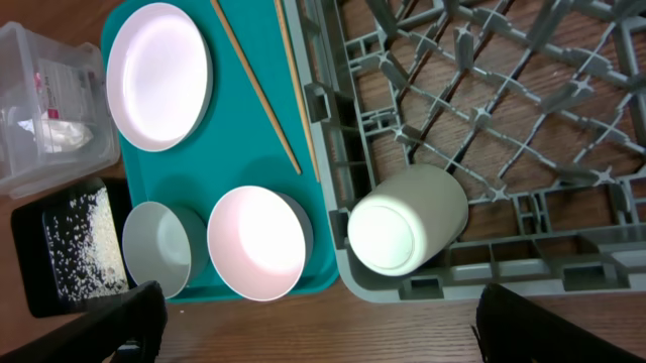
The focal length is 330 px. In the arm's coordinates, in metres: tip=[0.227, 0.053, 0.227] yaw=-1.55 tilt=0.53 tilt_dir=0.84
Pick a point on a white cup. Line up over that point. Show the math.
White cup: at (409, 217)
Going straight down, the gripper lands at: (396, 222)
Error right in the picture ~ 0.008 m
Error up in the picture ~ 0.004 m
Picture right, in the arm's axes = (cos(yaw), sin(yaw)) = (cos(-1.55), sin(-1.55)) = (0.021, -1.000)
Picture up, in the arm's axes = (-sin(yaw), cos(yaw)) = (1.000, 0.021)
Move = error right * picture right + error up * picture up = 0.008 * (0.021, -1.000) + 0.004 * (1.000, 0.021) = (0.004, -0.008) m
New position = tip + move = (0.227, 0.053) + (0.004, -0.008) = (0.231, 0.045) m
Distance to move = sqrt(0.004**2 + (-0.008)**2) = 0.009 m
Lined up already (within 0.02 m)? 0.009 < 0.02, so yes
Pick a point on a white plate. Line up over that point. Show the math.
White plate: at (159, 75)
Going straight down, the gripper lands at: (396, 222)
Error right in the picture ~ -0.335 m
Error up in the picture ~ 0.146 m
Picture right, in the arm's axes = (cos(yaw), sin(yaw)) = (cos(-1.55), sin(-1.55)) = (0.021, -1.000)
Picture up, in the arm's axes = (-sin(yaw), cos(yaw)) = (1.000, 0.021)
Move = error right * picture right + error up * picture up = -0.335 * (0.021, -1.000) + 0.146 * (1.000, 0.021) = (0.139, 0.338) m
New position = tip + move = (0.227, 0.053) + (0.139, 0.338) = (0.366, 0.391) m
Distance to move = sqrt(0.139**2 + 0.338**2) = 0.365 m
Lined up already (within 0.02 m)? 0.365 >= 0.02, so no
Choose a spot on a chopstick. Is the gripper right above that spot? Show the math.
Chopstick: at (290, 155)
Going straight down, the gripper lands at: (396, 222)
Error right in the picture ~ -0.136 m
Error up in the picture ~ 0.041 m
Picture right, in the arm's axes = (cos(yaw), sin(yaw)) = (cos(-1.55), sin(-1.55)) = (0.021, -1.000)
Picture up, in the arm's axes = (-sin(yaw), cos(yaw)) = (1.000, 0.021)
Move = error right * picture right + error up * picture up = -0.136 * (0.021, -1.000) + 0.041 * (1.000, 0.021) = (0.038, 0.137) m
New position = tip + move = (0.227, 0.053) + (0.038, 0.137) = (0.265, 0.190) m
Distance to move = sqrt(0.038**2 + 0.137**2) = 0.142 m
Lined up (within 0.02 m)? 0.142 >= 0.02, so no
